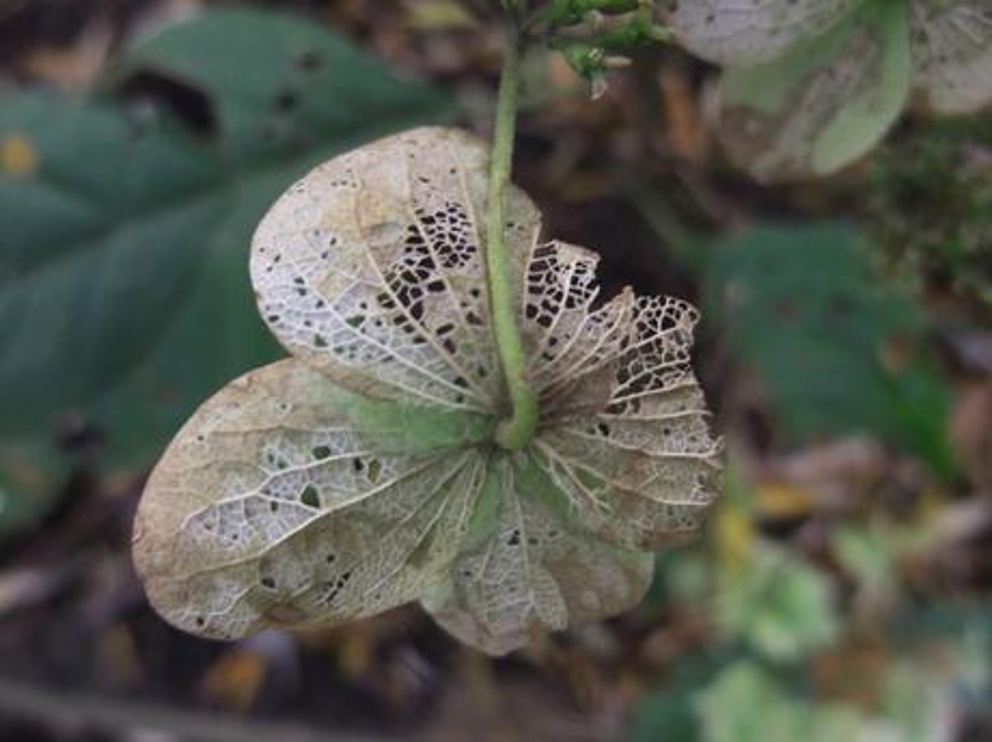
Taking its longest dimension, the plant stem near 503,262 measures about 30 mm.
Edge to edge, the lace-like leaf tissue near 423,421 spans 38 mm.
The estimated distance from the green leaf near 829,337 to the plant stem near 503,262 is 109 mm.
